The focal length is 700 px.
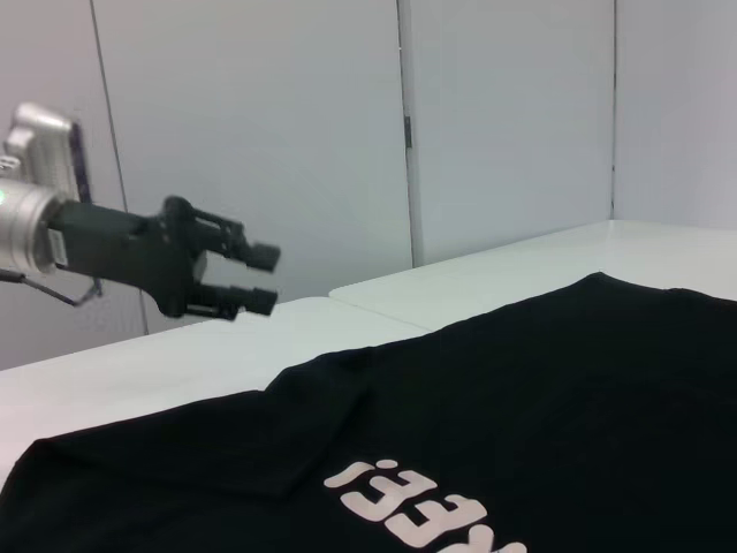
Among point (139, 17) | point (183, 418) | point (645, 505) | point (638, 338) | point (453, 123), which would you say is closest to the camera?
point (645, 505)

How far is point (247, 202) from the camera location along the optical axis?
92.7 cm

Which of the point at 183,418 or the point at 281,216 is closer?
the point at 183,418

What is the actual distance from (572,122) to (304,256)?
492 mm

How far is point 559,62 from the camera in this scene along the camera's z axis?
108.4 centimetres

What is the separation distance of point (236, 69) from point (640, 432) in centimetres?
65.6

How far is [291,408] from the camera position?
0.534 m

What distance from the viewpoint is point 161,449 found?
479 mm

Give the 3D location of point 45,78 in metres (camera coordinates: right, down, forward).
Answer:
(-0.411, -0.249, 0.879)

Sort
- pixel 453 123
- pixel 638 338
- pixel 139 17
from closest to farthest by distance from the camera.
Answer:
1. pixel 638 338
2. pixel 139 17
3. pixel 453 123

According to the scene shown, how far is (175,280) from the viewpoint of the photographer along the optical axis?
485 mm

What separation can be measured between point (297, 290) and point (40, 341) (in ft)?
1.159

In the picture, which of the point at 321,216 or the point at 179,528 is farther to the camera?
the point at 321,216

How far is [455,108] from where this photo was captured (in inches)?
39.82

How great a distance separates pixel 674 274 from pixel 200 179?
0.597 m

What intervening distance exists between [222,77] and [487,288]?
0.422 metres

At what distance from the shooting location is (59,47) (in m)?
0.871

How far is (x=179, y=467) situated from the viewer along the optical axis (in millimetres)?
457

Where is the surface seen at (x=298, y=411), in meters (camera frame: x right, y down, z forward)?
(-0.058, 0.101, 0.527)

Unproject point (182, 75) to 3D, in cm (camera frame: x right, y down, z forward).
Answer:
(-23.8, -25.0, 86.7)

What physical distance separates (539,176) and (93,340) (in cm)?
71.3

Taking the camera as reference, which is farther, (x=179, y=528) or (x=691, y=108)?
(x=691, y=108)

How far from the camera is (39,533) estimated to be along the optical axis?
39.2 centimetres
